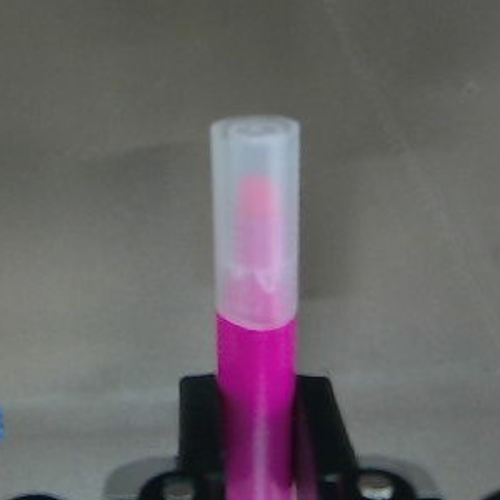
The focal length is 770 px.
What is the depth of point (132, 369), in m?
0.18
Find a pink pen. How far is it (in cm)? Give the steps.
Pixel: (254, 150)
Opposite edges: (217, 330), (295, 330)
Apparent size = 295 - 217 = 78 px
True size ~ 1.5 cm
Depth = focal length * true size / apparent size = 770 * 1.5 / 78 = 14.8 cm
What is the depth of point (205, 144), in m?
0.16
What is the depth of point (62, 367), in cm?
18.2
